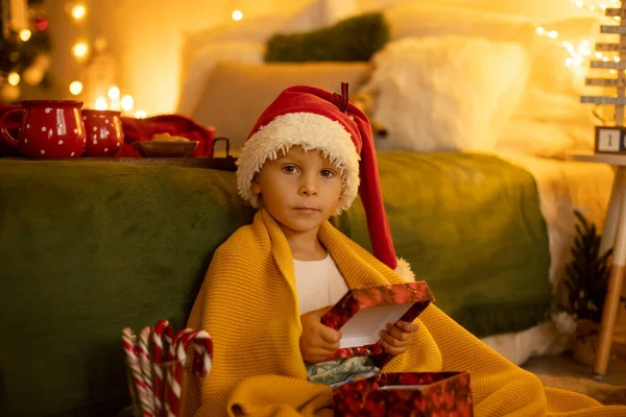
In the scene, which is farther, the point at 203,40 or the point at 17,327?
the point at 203,40

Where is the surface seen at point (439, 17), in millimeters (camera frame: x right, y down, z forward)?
(493, -745, 2826)

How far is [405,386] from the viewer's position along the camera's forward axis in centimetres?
121

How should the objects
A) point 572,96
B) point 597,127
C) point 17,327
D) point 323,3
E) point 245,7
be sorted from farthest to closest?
point 245,7 → point 323,3 → point 572,96 → point 597,127 → point 17,327

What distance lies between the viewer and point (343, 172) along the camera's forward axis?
1.37 m

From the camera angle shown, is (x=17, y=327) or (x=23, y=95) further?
(x=23, y=95)

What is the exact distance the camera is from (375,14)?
116 inches

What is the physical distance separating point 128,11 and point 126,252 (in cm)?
352

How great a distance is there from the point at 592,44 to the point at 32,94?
3495 mm

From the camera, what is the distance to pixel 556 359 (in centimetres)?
223

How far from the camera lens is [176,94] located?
14.2 feet

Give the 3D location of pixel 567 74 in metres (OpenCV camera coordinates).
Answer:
(0.88, -0.47, 2.53)

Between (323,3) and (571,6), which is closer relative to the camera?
(571,6)

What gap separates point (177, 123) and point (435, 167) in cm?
73

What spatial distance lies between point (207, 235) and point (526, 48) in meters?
1.69

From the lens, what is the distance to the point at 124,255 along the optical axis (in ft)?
4.07

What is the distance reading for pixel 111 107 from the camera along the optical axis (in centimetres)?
413

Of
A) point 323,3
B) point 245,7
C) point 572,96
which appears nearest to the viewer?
point 572,96

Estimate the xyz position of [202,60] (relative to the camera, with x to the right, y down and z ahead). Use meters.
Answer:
(-0.50, -0.67, 3.31)

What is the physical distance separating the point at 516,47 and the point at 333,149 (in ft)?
4.82

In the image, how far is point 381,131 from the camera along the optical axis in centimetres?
242

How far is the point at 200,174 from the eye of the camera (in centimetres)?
144

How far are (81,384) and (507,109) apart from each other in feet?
5.92
